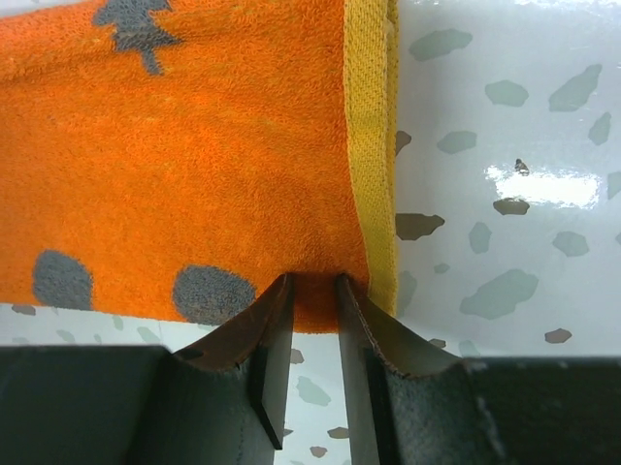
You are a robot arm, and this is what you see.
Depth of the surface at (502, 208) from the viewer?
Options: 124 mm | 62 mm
124 mm
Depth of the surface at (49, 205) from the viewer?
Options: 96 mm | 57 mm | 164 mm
164 mm
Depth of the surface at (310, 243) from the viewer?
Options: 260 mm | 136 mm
136 mm
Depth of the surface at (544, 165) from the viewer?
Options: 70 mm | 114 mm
114 mm
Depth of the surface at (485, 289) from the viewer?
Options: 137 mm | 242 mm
137 mm
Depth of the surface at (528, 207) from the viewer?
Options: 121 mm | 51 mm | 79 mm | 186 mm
121 mm
